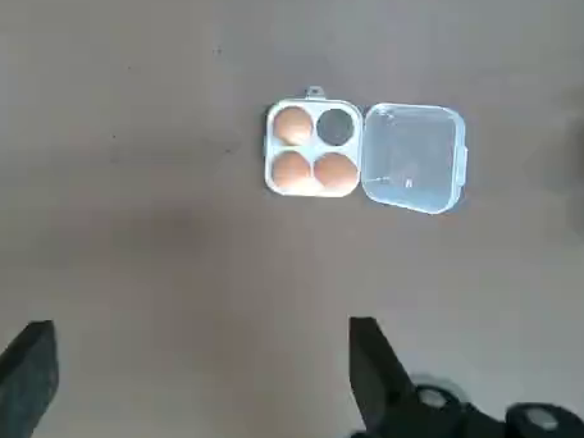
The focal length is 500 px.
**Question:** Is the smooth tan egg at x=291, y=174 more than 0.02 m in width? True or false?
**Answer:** true

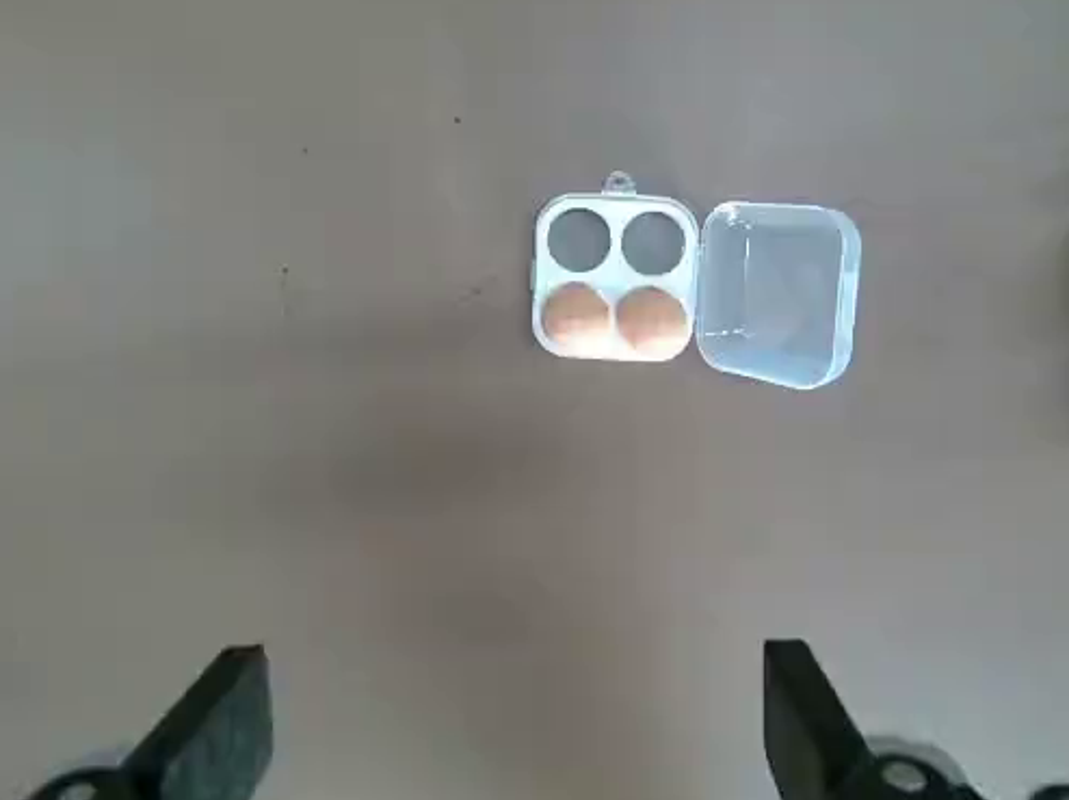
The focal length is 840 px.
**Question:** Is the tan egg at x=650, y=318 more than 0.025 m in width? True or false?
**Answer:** true

